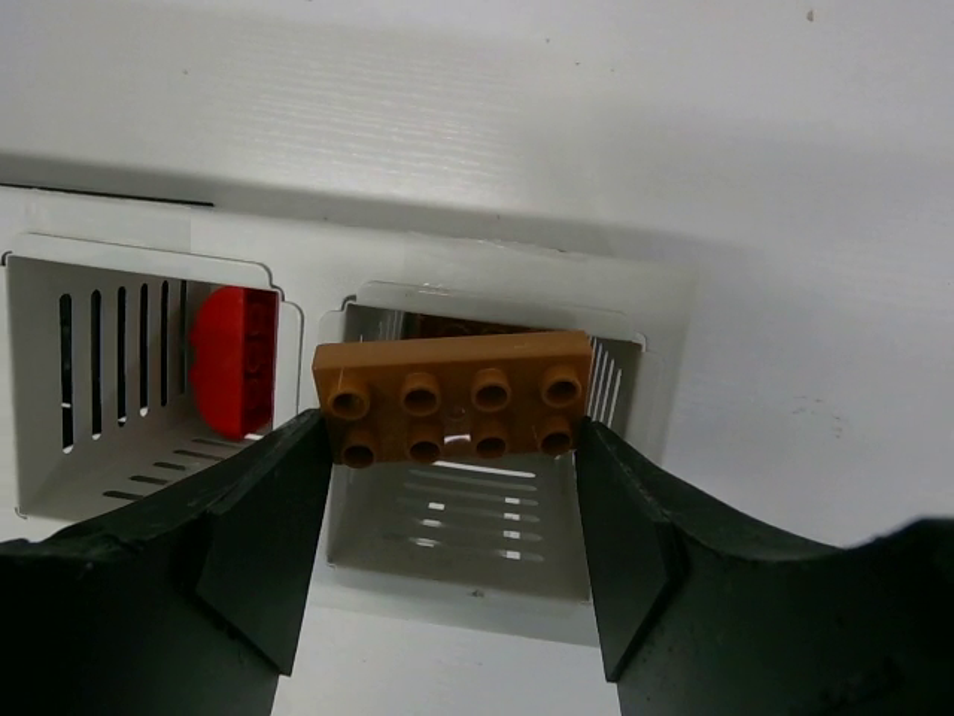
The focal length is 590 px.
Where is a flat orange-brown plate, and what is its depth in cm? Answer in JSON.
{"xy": [453, 393], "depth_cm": 13.2}
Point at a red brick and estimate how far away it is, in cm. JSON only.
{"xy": [236, 358], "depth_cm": 22.2}
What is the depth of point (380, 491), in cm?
20.5
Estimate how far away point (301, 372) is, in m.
0.151
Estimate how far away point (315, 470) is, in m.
0.131
